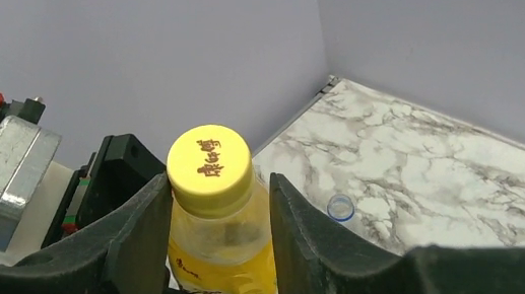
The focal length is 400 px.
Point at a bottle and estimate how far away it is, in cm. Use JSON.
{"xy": [220, 252], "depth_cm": 16.7}
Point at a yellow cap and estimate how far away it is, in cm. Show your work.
Location: (209, 158)
Endpoints: (210, 125), (210, 217)
Span in the image = 217 − 125 = 92 px
Physical span ≈ 3.3 cm
Distance from the camera = focal length × physical span ÷ span in the image = 400 × 3.3 ÷ 92 = 14.3 cm
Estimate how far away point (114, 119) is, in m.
0.65
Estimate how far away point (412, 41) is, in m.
0.75
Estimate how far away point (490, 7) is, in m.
0.60
